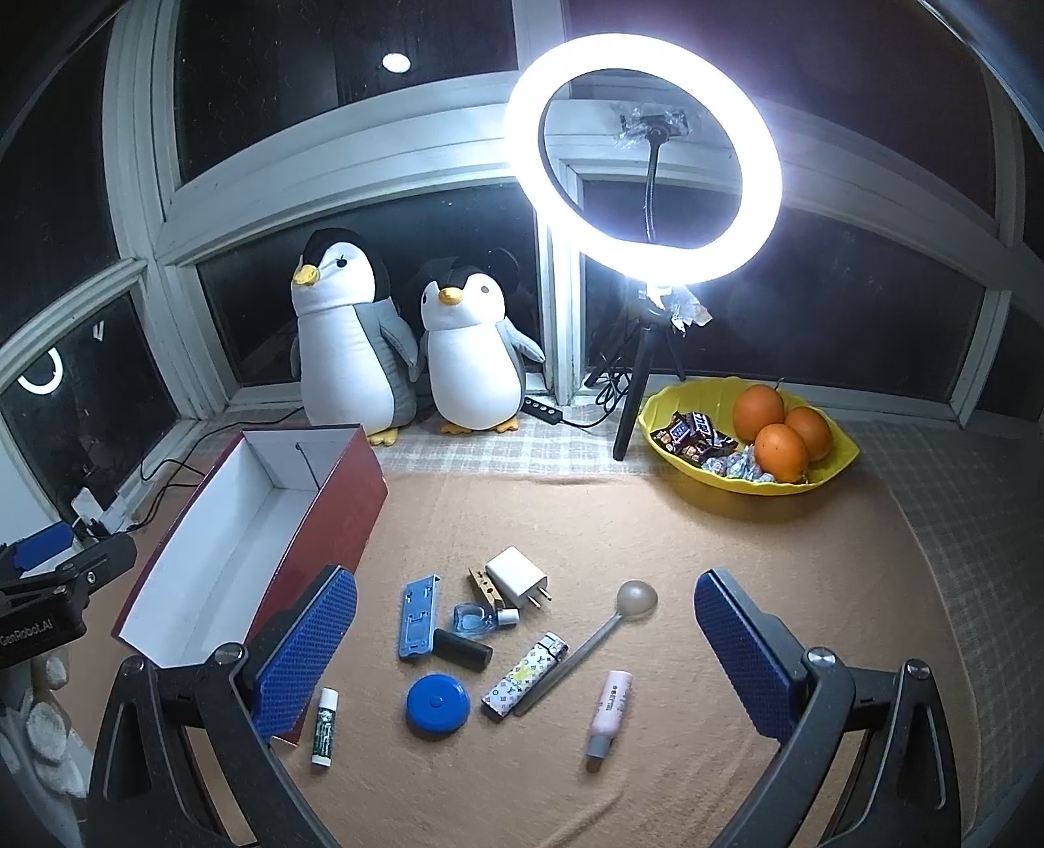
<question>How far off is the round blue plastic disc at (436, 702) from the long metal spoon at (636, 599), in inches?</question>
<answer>About 7.5in.</answer>
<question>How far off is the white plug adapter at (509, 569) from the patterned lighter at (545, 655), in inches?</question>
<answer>About 3.3in.</answer>
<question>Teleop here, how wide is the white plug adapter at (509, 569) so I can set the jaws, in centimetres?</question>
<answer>Approximately 3.8cm.</answer>
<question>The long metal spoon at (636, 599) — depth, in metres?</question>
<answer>I'd estimate 0.329m.</answer>
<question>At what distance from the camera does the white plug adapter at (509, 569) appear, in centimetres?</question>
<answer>Approximately 34.6cm.</answer>
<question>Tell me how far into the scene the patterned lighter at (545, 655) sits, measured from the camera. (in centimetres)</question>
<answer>The camera is 29.3cm from the patterned lighter at (545, 655).</answer>
